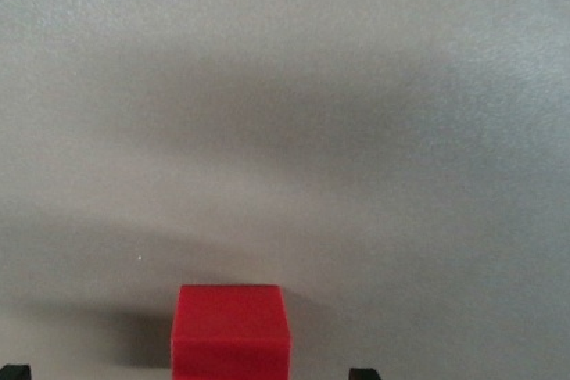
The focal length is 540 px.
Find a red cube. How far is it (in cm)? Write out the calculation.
Location: (232, 359)
Opposite edges: (171, 360), (290, 360)
Size in pixels = 290 - 171 = 119 px
True size ≈ 3.3 cm
Depth = focal length · true size / size in pixels = 540 · 3.3 / 119 = 15.0 cm
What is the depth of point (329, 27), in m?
0.16
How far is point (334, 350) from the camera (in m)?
0.19
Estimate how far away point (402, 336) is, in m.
0.19
